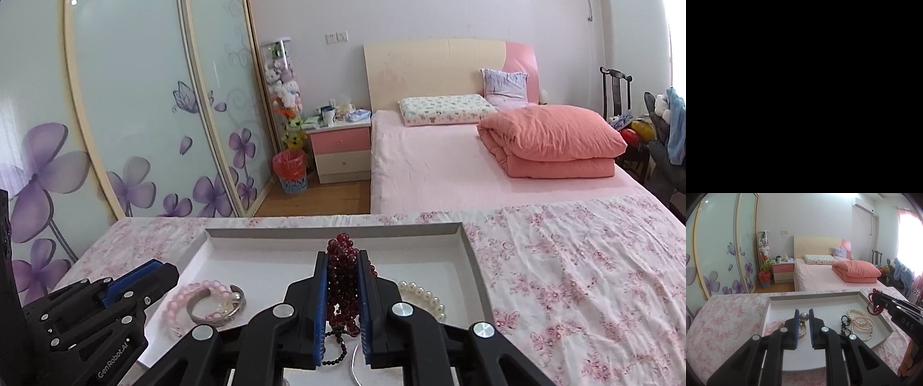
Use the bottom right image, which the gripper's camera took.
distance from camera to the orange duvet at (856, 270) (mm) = 1028
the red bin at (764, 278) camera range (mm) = 1703
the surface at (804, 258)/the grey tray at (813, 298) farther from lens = surface at (804, 258)
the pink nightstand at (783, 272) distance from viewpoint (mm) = 1831
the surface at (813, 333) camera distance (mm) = 73
